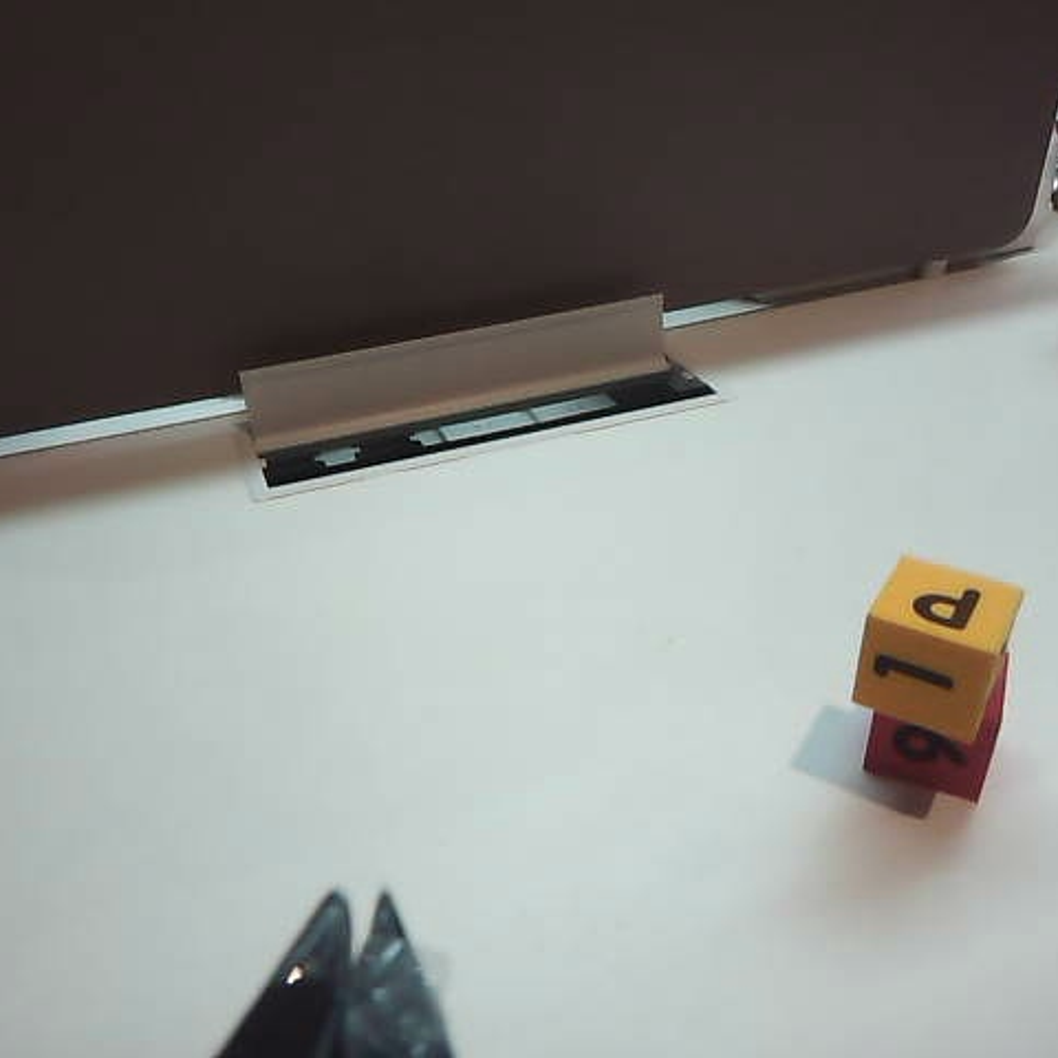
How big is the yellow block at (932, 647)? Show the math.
Real span ~ 6.9 cm
Opposite edges: (909, 721), (957, 569)
Span in pixels = sqrt((957 - 909)**2 + (721 - 569)**2) = 159 px
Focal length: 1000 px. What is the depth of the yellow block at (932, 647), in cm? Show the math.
Distance = focal length * real span / span in pixels = 1000 * 6.9 / 159 = 43.4 cm
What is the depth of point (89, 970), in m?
0.418
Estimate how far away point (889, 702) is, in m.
0.436
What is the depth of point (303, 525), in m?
0.704
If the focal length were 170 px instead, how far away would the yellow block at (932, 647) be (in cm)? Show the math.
Distance = focal length * real span / span in pixels = 170 * 6.9 / 159 = 7.4 cm
